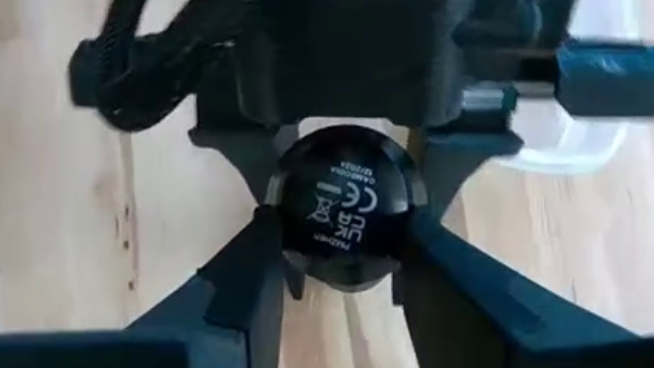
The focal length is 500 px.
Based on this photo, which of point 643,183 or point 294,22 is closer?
point 294,22

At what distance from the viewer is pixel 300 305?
0.988 feet

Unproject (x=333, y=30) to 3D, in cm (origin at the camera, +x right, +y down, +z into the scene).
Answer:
(0.1, -3.2, 10.2)

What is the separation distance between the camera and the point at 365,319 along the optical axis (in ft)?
1.000

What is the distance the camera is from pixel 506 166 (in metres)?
0.313

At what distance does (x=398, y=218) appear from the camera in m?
0.101

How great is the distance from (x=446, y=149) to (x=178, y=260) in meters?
0.201

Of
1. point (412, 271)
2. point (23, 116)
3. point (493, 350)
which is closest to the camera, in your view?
point (493, 350)

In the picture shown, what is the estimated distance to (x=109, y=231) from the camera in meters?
0.294

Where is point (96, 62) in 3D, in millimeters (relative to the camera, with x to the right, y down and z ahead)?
(-58, -31, 121)

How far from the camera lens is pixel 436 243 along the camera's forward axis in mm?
88

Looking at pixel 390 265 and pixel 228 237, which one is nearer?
pixel 390 265

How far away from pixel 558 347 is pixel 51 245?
0.302m

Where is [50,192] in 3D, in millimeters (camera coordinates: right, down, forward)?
(-166, 5, 292)

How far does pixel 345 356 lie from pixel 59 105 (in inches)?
9.02

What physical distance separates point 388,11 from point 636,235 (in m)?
0.290

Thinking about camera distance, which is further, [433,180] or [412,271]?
[433,180]

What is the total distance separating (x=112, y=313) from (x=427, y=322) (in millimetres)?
257

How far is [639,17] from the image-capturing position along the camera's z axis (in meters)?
0.317

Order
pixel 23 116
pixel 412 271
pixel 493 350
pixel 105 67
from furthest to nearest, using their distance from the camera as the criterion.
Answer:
pixel 23 116, pixel 105 67, pixel 412 271, pixel 493 350

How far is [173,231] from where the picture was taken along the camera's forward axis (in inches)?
11.67

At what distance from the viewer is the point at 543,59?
13.4 cm

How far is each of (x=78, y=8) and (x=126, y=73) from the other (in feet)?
0.731
